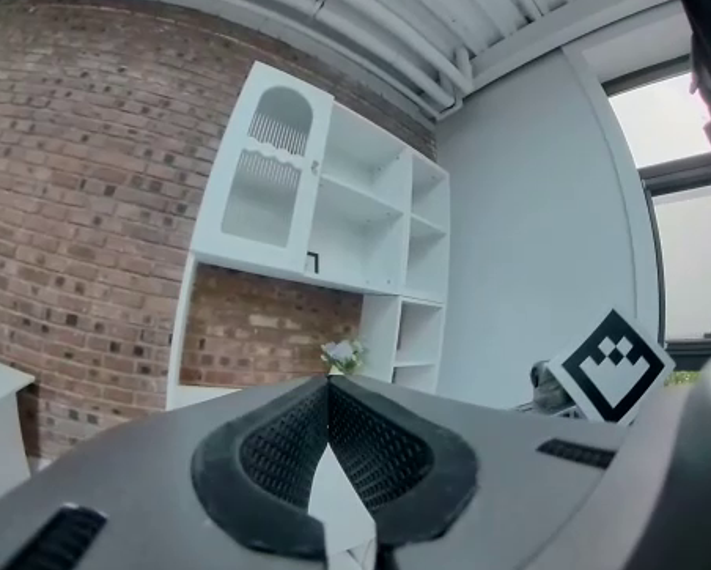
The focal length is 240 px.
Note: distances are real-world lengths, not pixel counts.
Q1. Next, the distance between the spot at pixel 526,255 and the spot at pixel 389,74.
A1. around 126.0 cm

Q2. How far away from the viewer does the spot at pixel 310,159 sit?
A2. around 63.8 cm

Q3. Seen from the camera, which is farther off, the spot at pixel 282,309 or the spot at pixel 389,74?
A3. the spot at pixel 389,74

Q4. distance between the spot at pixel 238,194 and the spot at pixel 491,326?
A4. around 128.4 cm

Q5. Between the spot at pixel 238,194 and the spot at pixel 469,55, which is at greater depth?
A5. the spot at pixel 469,55

